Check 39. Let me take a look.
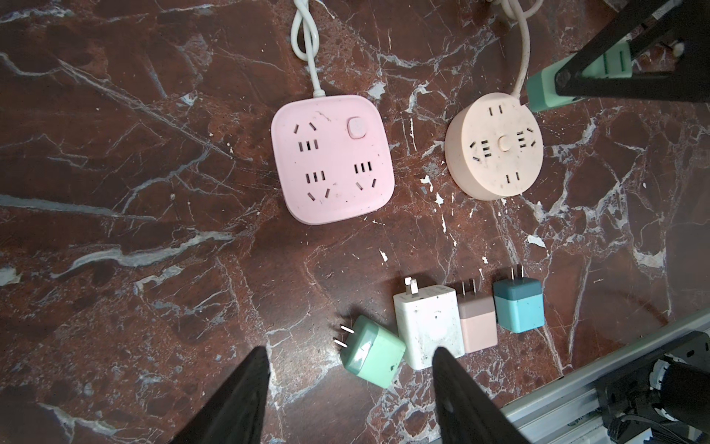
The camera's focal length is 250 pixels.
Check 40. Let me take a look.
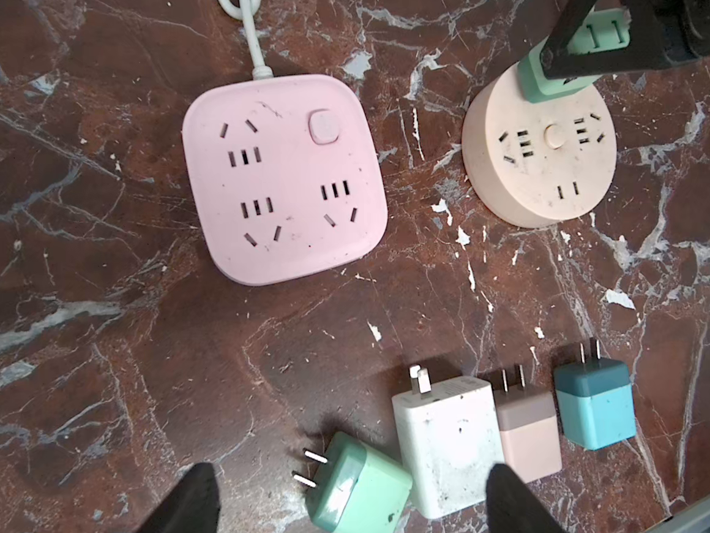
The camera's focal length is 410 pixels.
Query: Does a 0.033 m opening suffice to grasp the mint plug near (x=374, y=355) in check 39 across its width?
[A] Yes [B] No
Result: [B]
